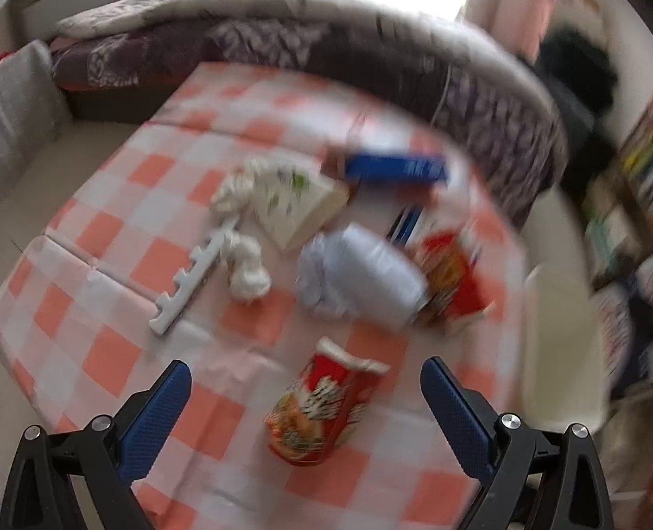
(1) Can you tell me which is farther away, point (446,158) or point (422,338)?
Solution: Point (446,158)
(2) How far does point (80,320) lie from the point of view of this shot?
Solution: About 21.1 cm
(3) How far does the camera sit from point (456,499)?
Solution: About 18.3 cm
(4) Can you measure point (158,202) to point (215,129)?
Solution: About 14.8 cm
(5) Estimate the distance that separates point (367,42) and point (456,499).
Solution: About 71.6 cm
